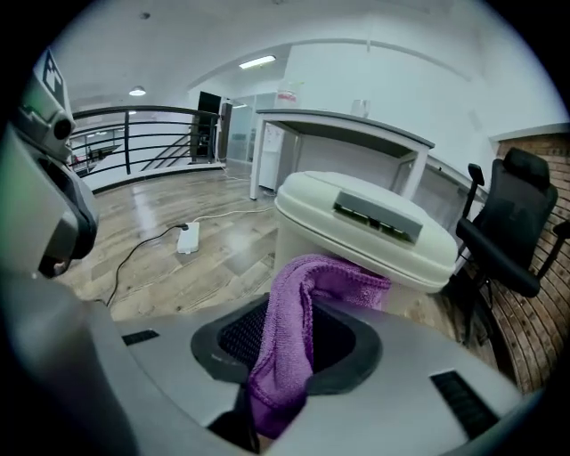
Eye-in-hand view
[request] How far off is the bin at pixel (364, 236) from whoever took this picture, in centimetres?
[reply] 8.6
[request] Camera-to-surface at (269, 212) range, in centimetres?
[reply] 102.1
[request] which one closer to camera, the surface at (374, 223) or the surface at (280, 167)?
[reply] surface at (374, 223)
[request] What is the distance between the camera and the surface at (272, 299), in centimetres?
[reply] 9.5
